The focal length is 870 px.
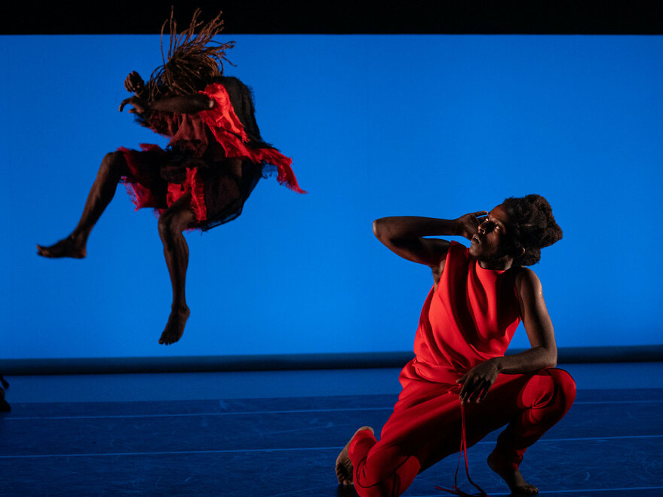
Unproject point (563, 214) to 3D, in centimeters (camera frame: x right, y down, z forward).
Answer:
(161, -23, 598)

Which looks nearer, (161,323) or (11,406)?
(11,406)

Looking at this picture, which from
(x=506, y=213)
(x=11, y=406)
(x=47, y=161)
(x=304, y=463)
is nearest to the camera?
(x=506, y=213)

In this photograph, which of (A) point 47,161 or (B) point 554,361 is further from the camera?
(A) point 47,161

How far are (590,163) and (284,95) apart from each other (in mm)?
2155

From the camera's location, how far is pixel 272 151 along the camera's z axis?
107 inches

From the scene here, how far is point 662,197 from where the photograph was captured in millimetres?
6022

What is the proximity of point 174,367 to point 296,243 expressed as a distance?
1200mm

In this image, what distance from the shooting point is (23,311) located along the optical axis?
5.92m

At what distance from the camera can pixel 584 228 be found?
5.97m

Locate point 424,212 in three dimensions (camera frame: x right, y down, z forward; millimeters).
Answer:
(629, -245, 5891)

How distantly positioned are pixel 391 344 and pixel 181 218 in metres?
3.67

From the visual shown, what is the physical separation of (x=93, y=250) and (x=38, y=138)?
2.71ft

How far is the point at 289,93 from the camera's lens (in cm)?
595

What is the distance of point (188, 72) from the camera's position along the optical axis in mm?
2455

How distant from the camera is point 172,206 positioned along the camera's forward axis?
101 inches

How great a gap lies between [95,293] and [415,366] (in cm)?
361

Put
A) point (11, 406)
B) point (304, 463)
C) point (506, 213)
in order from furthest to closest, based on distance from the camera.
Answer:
point (11, 406), point (304, 463), point (506, 213)

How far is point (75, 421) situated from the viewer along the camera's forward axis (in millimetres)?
4190

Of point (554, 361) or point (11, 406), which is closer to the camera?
point (554, 361)

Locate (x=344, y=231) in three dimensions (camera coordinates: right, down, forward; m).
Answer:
(0.09, -0.12, 5.94)

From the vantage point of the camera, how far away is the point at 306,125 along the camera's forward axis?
5.94 meters

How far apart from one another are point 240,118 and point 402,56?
3.46m
